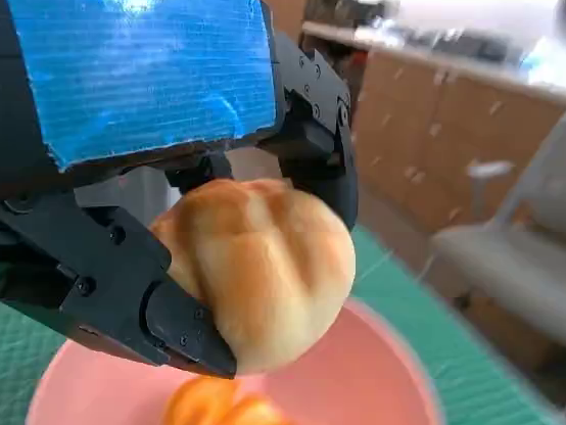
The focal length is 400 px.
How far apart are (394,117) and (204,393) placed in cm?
213.6

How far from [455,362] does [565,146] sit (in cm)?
122.2

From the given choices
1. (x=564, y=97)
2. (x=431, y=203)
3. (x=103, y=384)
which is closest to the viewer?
(x=103, y=384)

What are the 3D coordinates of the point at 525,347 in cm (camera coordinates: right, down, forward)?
(76.7, 42.8, 127.9)

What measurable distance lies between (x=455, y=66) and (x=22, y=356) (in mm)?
1975

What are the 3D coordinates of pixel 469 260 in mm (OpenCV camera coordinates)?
(519, 132, 1122)

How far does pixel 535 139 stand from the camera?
153.1 centimetres

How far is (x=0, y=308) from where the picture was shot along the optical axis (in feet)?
1.138

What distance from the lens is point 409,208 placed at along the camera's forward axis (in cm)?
212.3

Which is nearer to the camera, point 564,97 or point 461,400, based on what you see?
point 461,400

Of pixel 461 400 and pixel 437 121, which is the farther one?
pixel 437 121

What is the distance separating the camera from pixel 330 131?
12.3 centimetres

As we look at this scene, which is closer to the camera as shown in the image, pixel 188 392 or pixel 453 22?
pixel 188 392

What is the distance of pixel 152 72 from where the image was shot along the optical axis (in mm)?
62

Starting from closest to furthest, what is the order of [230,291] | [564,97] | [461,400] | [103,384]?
[230,291], [103,384], [461,400], [564,97]

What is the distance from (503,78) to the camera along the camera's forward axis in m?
1.636

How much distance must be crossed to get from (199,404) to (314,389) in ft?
0.278

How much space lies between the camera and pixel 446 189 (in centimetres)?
190.4

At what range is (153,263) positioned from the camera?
8.7 cm

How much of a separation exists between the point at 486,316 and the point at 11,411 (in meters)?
1.434

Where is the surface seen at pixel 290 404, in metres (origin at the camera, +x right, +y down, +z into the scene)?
(0.005, 0.131, 0.277)

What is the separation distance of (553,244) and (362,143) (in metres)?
1.316

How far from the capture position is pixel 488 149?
1.702 metres
